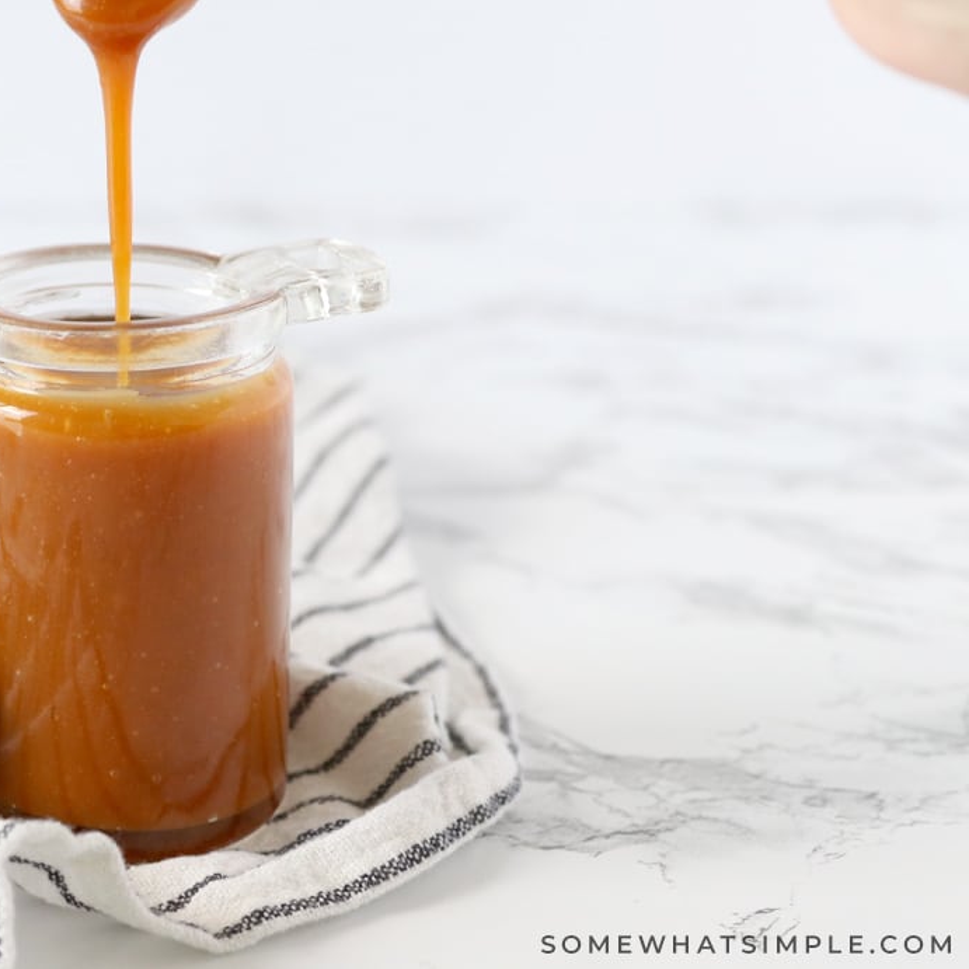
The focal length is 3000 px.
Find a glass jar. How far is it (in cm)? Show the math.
Location: (129, 534)
Endpoints: (125, 853), (150, 247)
Apparent size = √((150 - 125)² + (853 - 247)²) = 607 px
True size ≈ 10.4 cm
Depth = focal length · true size / apparent size = 3000 · 10.4 / 607 = 51.4 cm
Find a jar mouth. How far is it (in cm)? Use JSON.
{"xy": [86, 324], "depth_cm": 49.8}
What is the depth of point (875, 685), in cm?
58.2
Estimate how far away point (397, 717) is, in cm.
54.9
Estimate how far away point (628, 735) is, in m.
0.56
